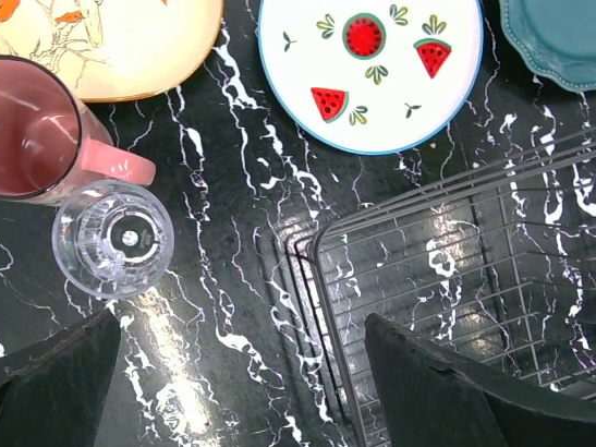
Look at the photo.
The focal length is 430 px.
### quick check: the white watermelon-print plate @ <372, 75> left or right of the tool tip
Right.

### Tell me whether the dish rack @ <478, 258> is left or right of the end effector.
Right.

### If the end effector travels 10 centimetres straight along where it's pointed, does it stop short of the white watermelon-print plate @ <372, 75>?
Yes.

### In the direction the gripper is pointing, how far off is the dish rack @ <478, 258>? No need to be exact. Don't use digits.
Twenty centimetres.

